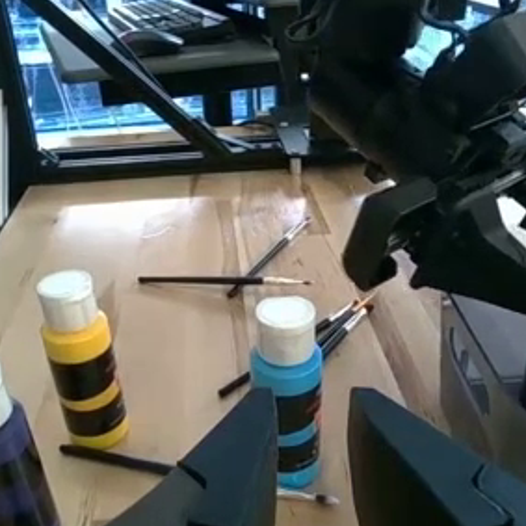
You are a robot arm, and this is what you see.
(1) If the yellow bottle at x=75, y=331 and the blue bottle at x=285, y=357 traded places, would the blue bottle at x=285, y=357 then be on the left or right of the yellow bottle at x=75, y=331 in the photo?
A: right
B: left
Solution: B: left
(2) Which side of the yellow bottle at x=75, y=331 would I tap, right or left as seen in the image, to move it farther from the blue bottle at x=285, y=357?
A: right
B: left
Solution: A: right
